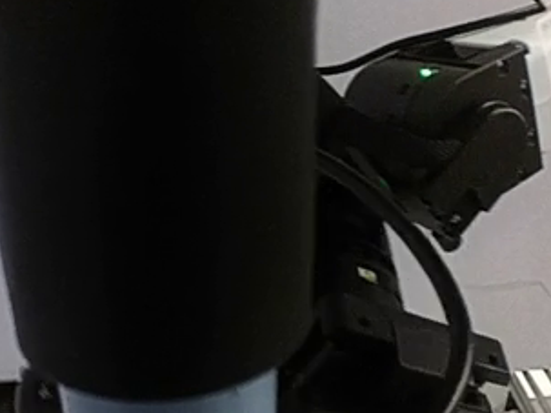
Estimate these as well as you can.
Estimate the distance from the camera to point (377,235). Use m.
0.228
Estimate the distance from the camera to point (257,120). Use m.
0.041
Estimate the distance from the camera to point (455,100). Use m.
0.232
Estimate the distance from the camera to point (502,359). Use m.
0.179
Estimate the distance from the camera to point (531,361). Use m.
0.680
Estimate the distance from the camera to point (330,401). Use m.
0.154
